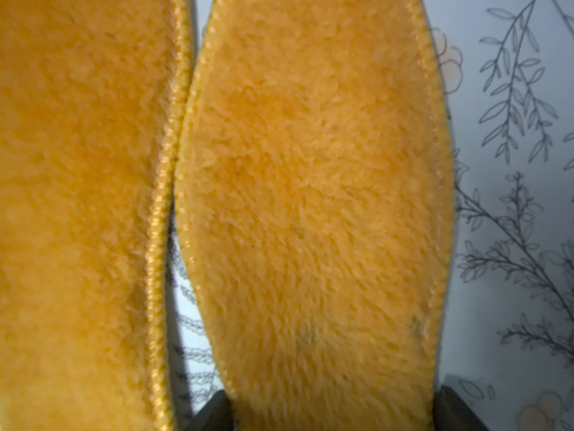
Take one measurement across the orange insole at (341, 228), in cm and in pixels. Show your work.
Physical size ≈ 8.3 cm
Opposite edges: (178, 228), (452, 228)
Size in the image = 452 - 178 = 274 px
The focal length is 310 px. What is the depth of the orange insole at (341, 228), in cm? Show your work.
Distance from the camera = focal length × physical size / size in the image = 310 × 8.3 / 274 = 9.4 cm
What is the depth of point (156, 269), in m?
0.092
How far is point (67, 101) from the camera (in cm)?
8.8
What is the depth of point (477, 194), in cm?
9.6
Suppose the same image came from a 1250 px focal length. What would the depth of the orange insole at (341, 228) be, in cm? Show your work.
Distance from the camera = focal length × physical size / size in the image = 1250 × 8.3 / 274 = 37.9 cm
